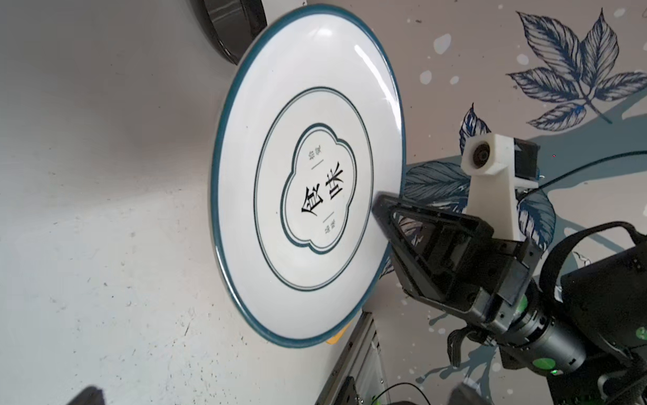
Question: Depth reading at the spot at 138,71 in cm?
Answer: 28.6

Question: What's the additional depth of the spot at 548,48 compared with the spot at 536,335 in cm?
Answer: 36.1

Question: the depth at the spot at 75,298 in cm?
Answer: 21.3

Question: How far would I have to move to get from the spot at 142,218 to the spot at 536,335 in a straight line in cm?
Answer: 31.8

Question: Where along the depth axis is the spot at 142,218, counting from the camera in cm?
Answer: 27.1

